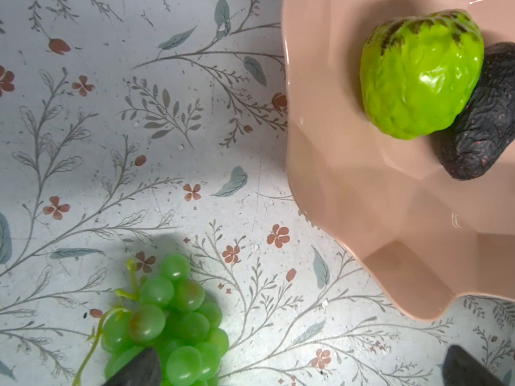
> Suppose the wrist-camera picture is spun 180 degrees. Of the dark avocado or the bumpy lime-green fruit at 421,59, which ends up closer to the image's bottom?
the bumpy lime-green fruit
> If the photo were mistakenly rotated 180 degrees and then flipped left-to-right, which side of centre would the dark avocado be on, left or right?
right
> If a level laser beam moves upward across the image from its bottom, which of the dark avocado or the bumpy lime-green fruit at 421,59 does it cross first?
the dark avocado
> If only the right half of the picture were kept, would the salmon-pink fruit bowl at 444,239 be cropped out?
no
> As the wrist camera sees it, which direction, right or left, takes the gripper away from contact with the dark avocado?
left
